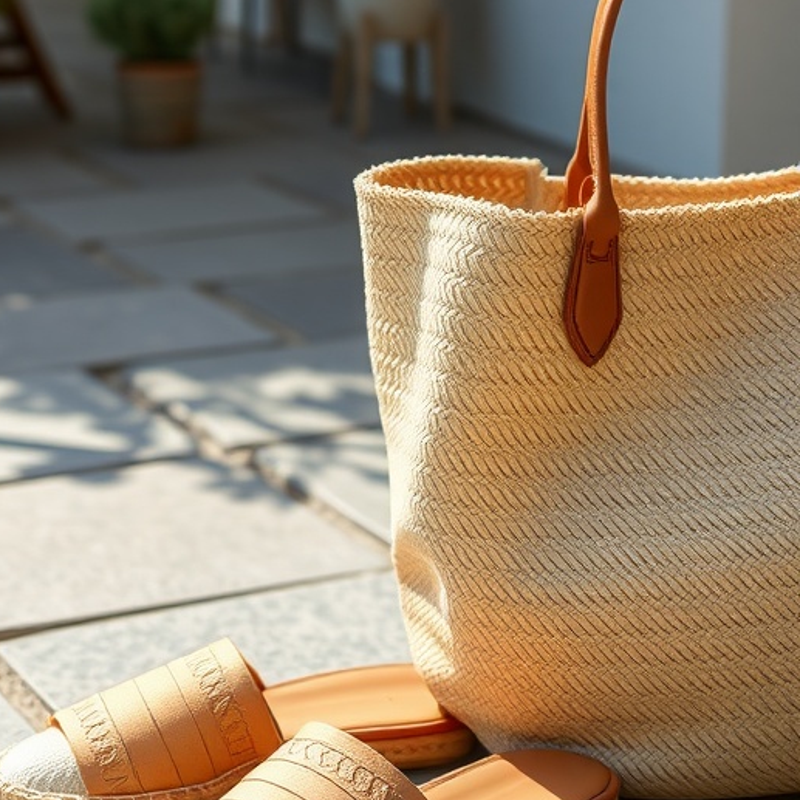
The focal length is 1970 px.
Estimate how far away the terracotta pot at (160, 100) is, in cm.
622.7
